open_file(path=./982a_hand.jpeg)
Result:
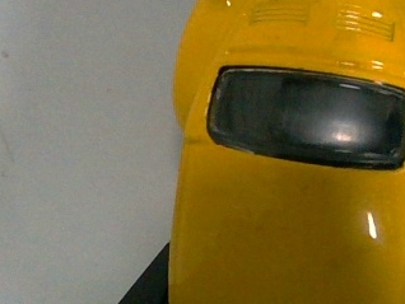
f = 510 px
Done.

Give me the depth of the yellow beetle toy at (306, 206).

6.9 centimeters

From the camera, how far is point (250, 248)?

7.1 centimeters

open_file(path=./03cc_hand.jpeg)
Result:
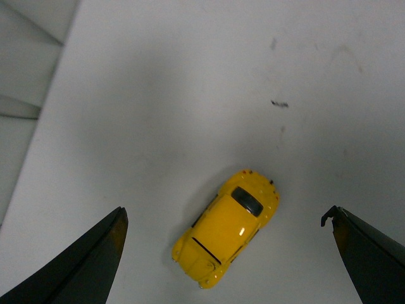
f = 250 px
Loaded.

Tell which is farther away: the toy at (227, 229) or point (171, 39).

Point (171, 39)

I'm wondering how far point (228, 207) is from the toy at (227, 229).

1.5 centimeters

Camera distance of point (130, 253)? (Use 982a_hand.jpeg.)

13.5 centimeters

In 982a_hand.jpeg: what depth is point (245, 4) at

7.6 centimeters

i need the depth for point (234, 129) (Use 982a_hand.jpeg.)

7.1 centimeters

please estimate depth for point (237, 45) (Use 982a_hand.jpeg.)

7.2 centimeters

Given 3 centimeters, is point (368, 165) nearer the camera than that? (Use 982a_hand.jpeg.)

No

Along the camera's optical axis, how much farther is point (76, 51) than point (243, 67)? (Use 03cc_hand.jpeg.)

6.2 centimeters

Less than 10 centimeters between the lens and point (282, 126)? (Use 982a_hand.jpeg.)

Yes

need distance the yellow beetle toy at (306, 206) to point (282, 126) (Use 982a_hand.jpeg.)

1.1 centimeters

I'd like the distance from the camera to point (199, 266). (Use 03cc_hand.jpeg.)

18.7 centimeters

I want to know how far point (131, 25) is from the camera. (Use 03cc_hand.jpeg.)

26.2 centimeters

